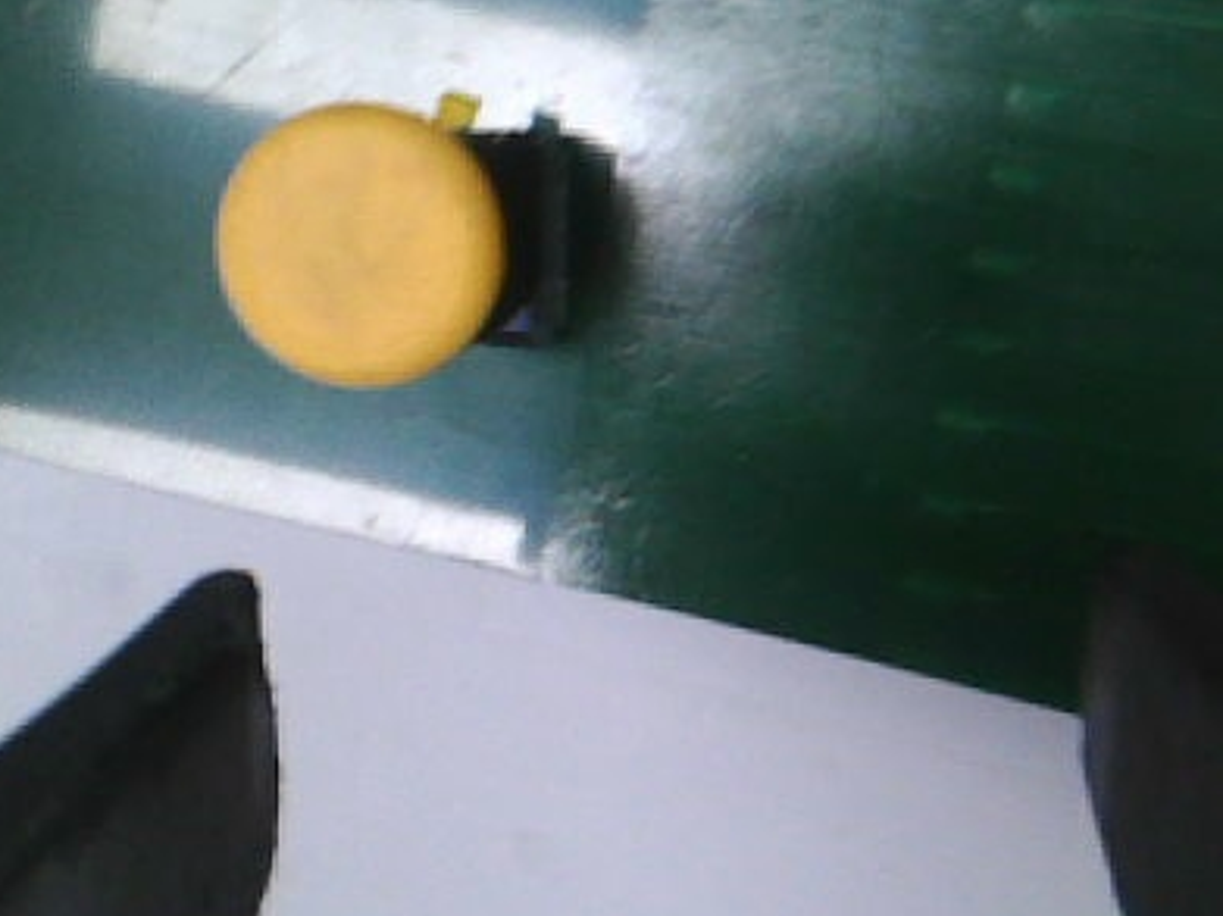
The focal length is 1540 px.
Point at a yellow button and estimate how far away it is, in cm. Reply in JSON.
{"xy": [361, 223], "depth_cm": 15.2}
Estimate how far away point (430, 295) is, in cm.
15.1
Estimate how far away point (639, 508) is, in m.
0.27
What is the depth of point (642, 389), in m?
0.27
